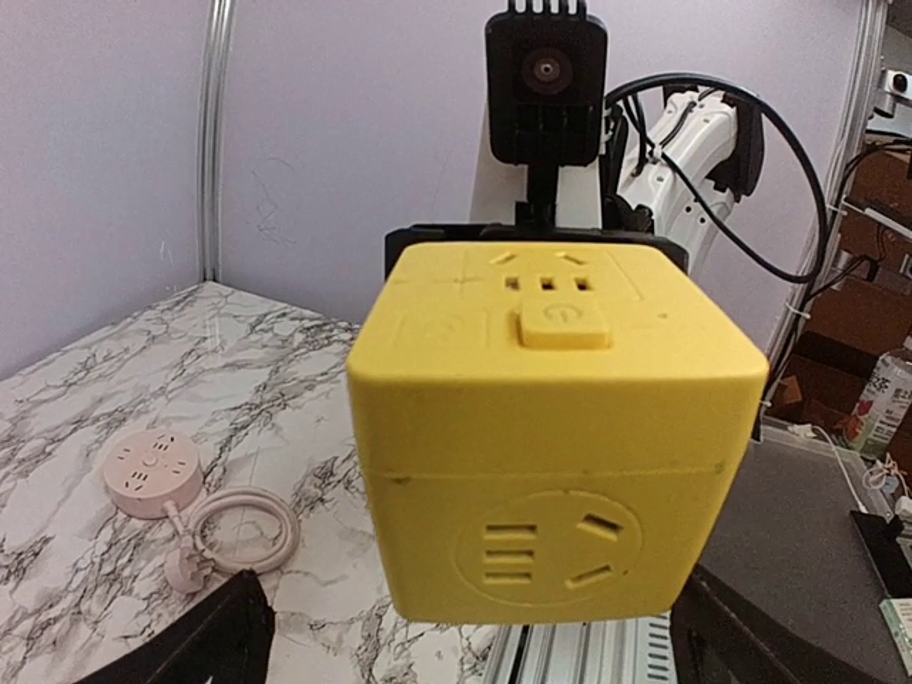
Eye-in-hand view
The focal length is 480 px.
### Would a person facing the camera see the yellow cube adapter to the right of the pink round socket hub?
no

### To avoid crossing, the arm entering from the image's left edge should take which object, the pink round socket hub or the yellow cube adapter?
the pink round socket hub

### Pulled directly away from the camera, would the yellow cube adapter lead the way ahead of the pink round socket hub?
no

